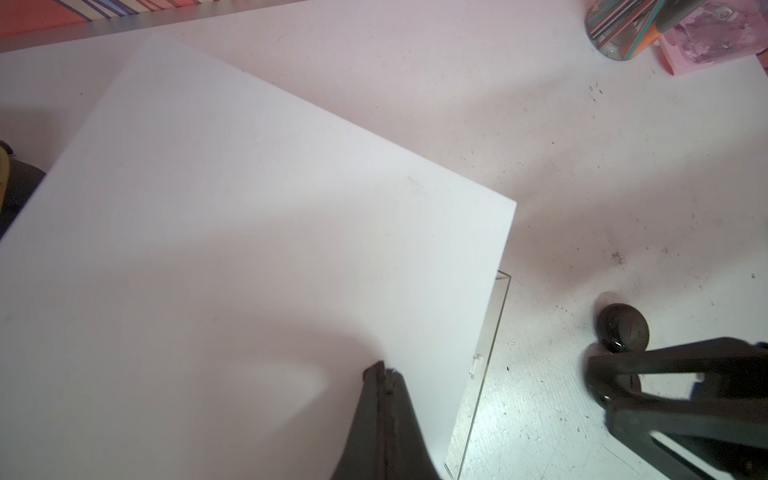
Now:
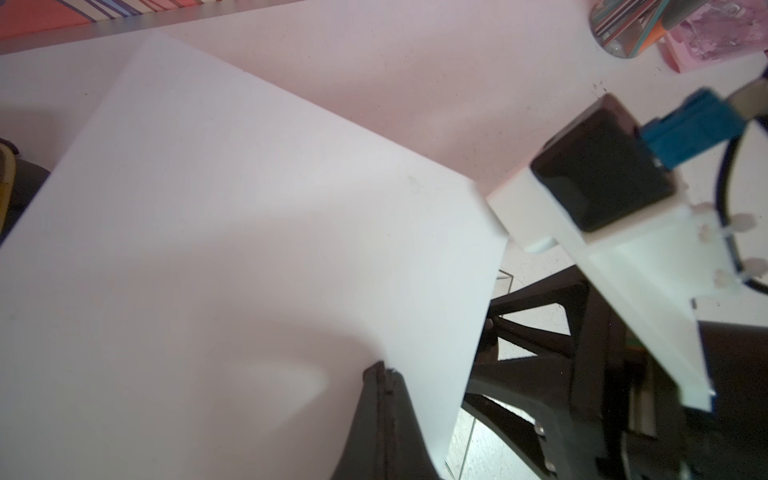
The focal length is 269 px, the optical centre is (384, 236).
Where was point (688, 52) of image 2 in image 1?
[681, 55]
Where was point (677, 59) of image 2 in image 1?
[671, 62]
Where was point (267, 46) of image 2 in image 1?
[264, 46]
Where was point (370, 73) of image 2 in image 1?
[368, 74]
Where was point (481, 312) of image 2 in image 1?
moved
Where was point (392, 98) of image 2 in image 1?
[390, 99]
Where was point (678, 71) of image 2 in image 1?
[672, 73]
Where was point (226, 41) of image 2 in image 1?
[223, 41]
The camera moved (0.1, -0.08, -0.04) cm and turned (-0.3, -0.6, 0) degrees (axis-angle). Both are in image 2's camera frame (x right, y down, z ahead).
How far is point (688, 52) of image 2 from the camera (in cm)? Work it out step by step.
Match in image 1: (681, 55)
Lens distortion: small, but non-square pixels can throw off triangulation
Depth by eye ≈ 36.2 cm
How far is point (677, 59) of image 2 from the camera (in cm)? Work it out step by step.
Match in image 1: (671, 62)
Lens distortion: small, but non-square pixels can throw off triangulation
Depth by eye ≈ 35.9 cm
